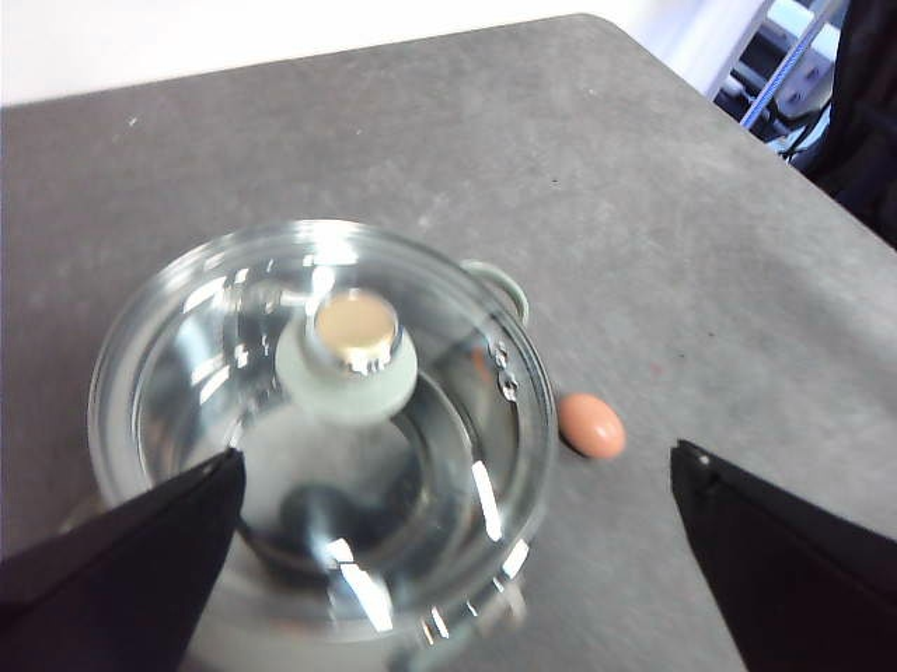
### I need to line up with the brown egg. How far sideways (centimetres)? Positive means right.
+10

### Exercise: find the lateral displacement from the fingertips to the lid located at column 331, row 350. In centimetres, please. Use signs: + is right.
-6

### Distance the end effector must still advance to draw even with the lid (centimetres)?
15

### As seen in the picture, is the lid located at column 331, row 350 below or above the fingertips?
above

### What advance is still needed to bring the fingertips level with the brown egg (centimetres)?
33

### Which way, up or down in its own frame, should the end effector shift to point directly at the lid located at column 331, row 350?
down

